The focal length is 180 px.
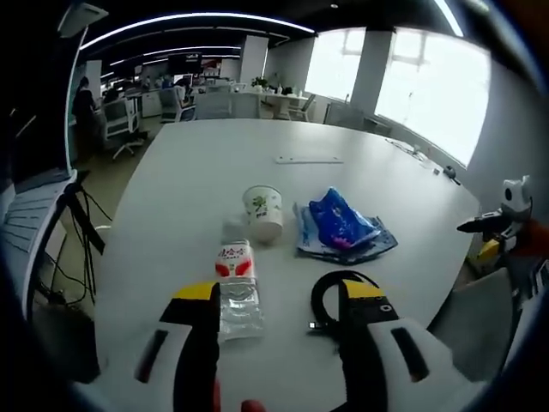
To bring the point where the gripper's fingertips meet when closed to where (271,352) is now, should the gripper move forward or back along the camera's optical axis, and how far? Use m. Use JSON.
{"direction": "forward", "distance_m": 0.040}

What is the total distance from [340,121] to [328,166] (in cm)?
202.6

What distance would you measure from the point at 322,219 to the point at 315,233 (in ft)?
0.107

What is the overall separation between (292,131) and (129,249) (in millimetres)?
859

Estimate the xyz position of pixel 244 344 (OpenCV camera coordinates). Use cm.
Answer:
(-4.3, 16.8, 16.7)

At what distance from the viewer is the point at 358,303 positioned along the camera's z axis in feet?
0.246

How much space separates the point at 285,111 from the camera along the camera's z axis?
3.355 meters

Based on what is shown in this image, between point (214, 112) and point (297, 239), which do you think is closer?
point (297, 239)

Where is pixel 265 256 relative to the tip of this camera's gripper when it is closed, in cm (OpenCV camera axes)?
(-2.0, 3.2, 15.7)

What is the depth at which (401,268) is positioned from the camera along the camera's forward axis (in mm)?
289

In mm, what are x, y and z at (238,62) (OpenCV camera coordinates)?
(-1369, -4765, 4571)

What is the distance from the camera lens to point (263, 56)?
440.8cm

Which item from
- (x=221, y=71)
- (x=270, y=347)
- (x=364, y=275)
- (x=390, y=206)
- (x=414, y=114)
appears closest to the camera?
(x=270, y=347)

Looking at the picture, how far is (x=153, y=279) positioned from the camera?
0.204 m

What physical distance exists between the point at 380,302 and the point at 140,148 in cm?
328.0

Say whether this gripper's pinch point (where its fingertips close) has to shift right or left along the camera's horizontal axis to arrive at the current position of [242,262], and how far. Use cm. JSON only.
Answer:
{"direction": "left", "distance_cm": 4.1}

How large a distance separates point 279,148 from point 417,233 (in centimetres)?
54.1

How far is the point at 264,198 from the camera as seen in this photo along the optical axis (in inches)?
11.54

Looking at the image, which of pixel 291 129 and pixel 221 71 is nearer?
pixel 291 129

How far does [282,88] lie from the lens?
10.327ft

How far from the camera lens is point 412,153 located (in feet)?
4.179

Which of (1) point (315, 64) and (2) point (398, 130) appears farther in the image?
(1) point (315, 64)

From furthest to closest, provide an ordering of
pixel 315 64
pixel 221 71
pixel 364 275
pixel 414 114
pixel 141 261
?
pixel 221 71, pixel 315 64, pixel 414 114, pixel 364 275, pixel 141 261

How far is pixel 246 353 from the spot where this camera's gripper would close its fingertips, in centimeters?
13.5

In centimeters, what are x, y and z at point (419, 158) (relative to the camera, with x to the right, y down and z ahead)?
(123.4, -40.8, 120.6)

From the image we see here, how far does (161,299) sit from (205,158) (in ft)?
1.423

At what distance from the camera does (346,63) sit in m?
2.742
